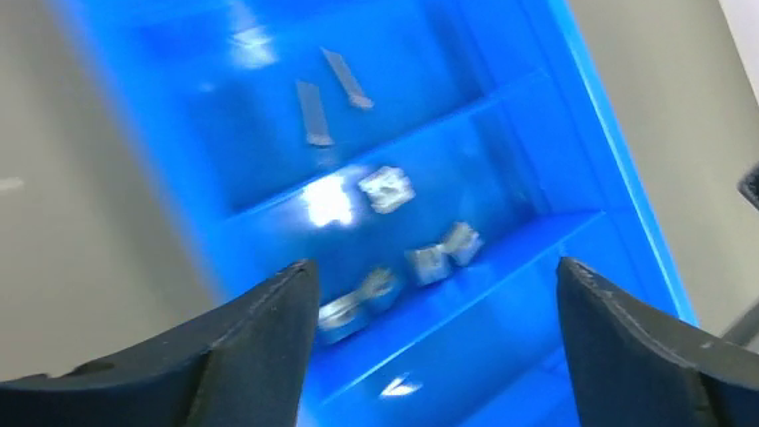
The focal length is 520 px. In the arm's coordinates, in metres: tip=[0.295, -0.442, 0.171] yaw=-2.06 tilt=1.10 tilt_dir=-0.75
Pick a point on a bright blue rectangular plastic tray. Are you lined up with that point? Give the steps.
Bright blue rectangular plastic tray: at (439, 413)
Spot straight below the gripper: (317, 280)
Error right in the image ≈ 0.073 m
Error up in the image ≈ -0.074 m
Image right, in the arm's axes = (cos(yaw), sin(yaw)) = (cos(-2.06), sin(-2.06)) = (-0.470, -0.883)
Image up, in the arm's axes = (-sin(yaw), cos(yaw)) = (0.883, -0.470)
Move = error right × image right + error up × image up = 0.073 × (-0.470, -0.883) + (-0.074) × (0.883, -0.470) = (-0.100, -0.030) m
Goal = tip + move = (0.295, -0.442) + (-0.100, -0.030) = (0.195, -0.472) m
Distance to move = √((-0.100)² + (-0.030)²) = 0.104 m
Lined up (within 0.02 m)? 0.104 ≥ 0.02, so no
